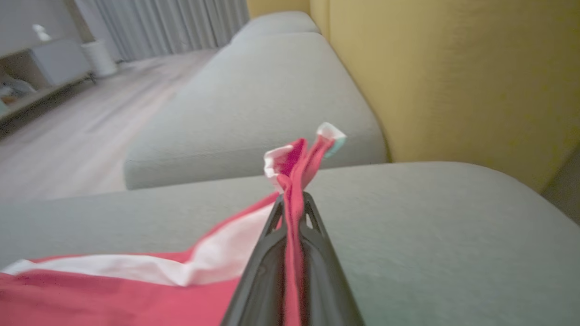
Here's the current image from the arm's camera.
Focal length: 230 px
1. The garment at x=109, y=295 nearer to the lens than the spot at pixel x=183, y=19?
Yes
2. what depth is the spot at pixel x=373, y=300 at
Close to 16.2 cm.
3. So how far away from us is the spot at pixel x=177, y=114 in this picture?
54.8 cm from the camera.
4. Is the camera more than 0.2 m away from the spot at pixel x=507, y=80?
Yes
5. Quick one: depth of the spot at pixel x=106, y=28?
305.0 cm from the camera.
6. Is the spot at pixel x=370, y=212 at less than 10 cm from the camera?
No
